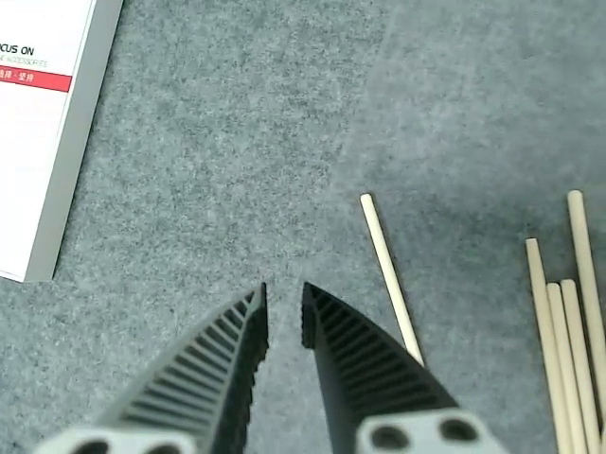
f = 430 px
- distance the spot at pixel x=195, y=239 and the spot at pixel x=360, y=129
Give it in millimetres. No need to be exact.
- That's roughly 110 millimeters.
- Depth of the spot at pixel x=195, y=239 from the viewer (millimetres)? No need to be exact.
- Depth: 243 millimeters.
- depth from camera for the white printed sheet near x=47, y=124
Give it in millimetres. No need to be exact.
- About 240 millimeters from the camera.
